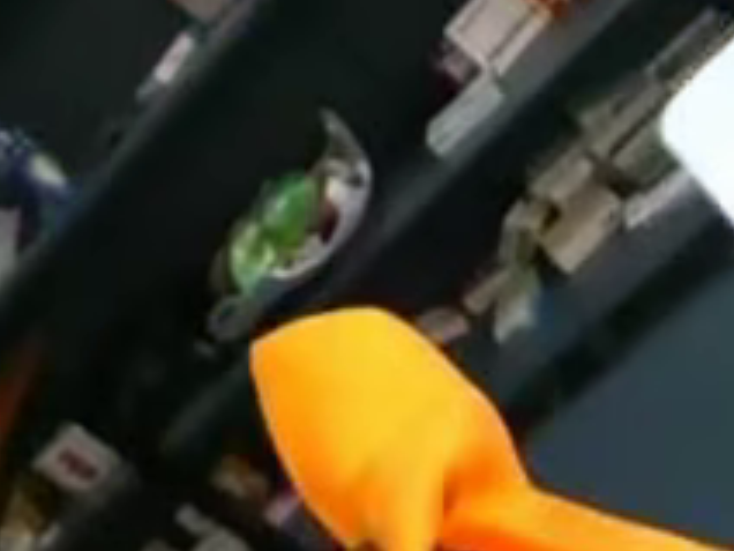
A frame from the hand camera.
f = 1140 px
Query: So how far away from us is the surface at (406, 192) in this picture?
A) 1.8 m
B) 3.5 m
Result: A
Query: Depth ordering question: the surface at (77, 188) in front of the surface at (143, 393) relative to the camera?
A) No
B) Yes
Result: B
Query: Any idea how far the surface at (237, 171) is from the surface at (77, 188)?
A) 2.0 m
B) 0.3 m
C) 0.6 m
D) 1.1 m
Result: B
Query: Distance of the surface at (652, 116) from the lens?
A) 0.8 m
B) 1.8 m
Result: B
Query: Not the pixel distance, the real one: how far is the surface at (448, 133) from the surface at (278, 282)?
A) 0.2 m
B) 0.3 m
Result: B
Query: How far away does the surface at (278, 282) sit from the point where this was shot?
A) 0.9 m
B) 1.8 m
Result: B
